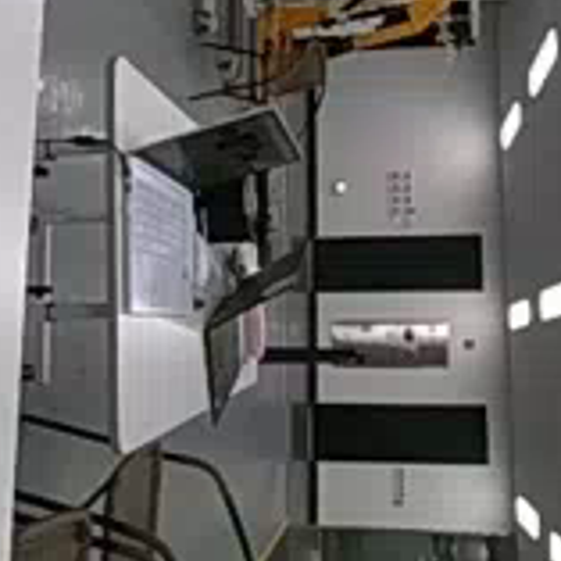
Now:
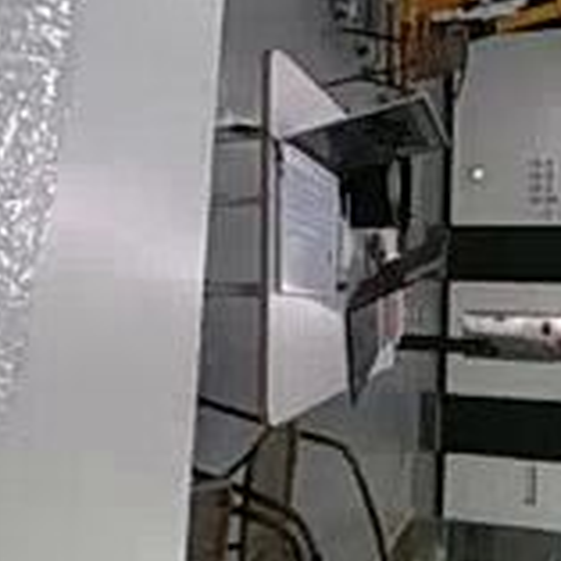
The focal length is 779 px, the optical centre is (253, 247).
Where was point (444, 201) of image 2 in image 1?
[310, 214]
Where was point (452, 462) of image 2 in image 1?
[324, 470]
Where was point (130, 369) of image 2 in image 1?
out of view
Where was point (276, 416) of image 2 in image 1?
[131, 443]
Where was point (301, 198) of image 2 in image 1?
[152, 213]
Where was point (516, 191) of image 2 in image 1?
[376, 203]
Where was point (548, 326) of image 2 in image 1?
[410, 334]
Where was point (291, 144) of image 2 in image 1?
[138, 158]
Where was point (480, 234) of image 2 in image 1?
[342, 245]
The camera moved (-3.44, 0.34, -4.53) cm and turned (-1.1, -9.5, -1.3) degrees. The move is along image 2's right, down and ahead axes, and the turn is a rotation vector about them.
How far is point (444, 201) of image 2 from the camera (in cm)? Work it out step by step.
Match in image 1: (310, 214)
Lens distortion: small
Without the rotation = (310, 214) rotated by (1.1, 9.5, 1.3) degrees = (444, 201)
Disparity in x = 444 - 444 = 0 px, too small to triangulate
Depth ≈ 817.9 cm
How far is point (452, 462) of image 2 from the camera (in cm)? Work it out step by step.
Match in image 1: (324, 470)
Lens distortion: small
Without the rotation = (324, 470) rotated by (1.1, 9.5, 1.3) degrees = (452, 463)
Disparity in y = 463 - 462 = 1 px, too small to triangulate
Depth ≈ 769.3 cm
